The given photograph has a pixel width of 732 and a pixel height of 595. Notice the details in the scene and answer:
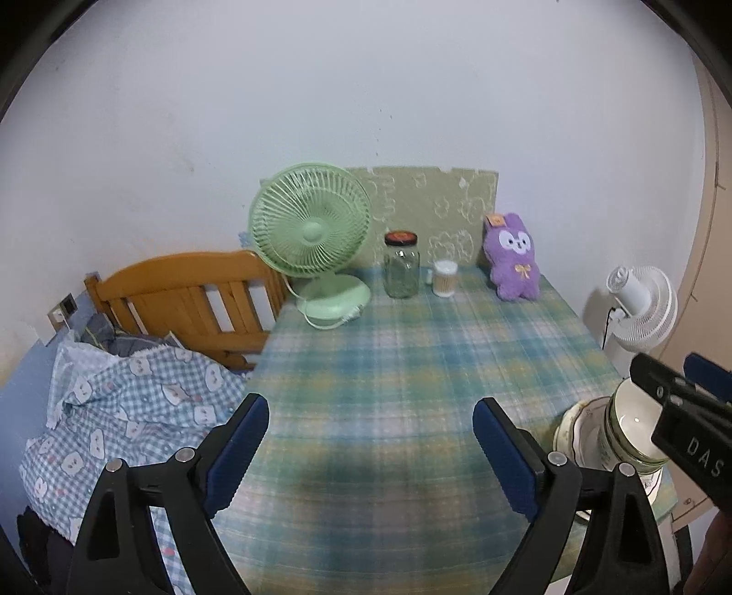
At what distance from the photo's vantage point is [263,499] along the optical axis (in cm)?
28.8

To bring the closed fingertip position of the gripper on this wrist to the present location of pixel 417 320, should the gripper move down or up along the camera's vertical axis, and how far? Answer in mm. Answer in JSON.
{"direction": "up", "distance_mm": 32}

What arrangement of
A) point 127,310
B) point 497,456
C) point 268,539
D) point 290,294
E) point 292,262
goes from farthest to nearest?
point 127,310
point 290,294
point 292,262
point 268,539
point 497,456

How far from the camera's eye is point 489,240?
0.623 meters

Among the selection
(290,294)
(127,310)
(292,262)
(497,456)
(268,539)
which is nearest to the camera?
(497,456)

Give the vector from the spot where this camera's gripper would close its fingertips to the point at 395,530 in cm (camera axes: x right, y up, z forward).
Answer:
(3.0, -20.9, 12.6)

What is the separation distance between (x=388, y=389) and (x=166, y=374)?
738 mm

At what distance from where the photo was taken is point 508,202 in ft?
2.056

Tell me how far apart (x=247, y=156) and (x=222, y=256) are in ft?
0.928

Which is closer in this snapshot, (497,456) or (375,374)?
(497,456)

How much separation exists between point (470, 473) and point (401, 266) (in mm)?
423

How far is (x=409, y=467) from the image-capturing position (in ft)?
1.063

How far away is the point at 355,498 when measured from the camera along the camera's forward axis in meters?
0.294

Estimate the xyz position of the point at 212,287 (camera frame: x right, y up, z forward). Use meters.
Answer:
(-0.489, 0.099, 0.774)

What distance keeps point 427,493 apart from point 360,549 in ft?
0.353

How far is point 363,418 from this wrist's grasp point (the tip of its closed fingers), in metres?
0.286

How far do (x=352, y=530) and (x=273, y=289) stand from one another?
0.646 meters

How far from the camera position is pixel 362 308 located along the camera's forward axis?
61.9 centimetres

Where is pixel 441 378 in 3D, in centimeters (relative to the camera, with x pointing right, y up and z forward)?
(11.8, -9.8, 44.5)

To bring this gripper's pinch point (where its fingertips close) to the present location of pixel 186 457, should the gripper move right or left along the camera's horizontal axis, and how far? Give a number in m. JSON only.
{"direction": "left", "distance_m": 0.056}

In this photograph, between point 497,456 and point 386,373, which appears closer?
point 497,456

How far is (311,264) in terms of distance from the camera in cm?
48.9

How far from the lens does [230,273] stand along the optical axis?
0.729 meters

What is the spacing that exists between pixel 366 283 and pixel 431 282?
0.165 metres

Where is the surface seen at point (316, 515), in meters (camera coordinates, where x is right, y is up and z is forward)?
(-0.063, -0.237, 0.276)

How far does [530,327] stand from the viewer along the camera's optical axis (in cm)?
53.1

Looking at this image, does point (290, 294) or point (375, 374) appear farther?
point (290, 294)
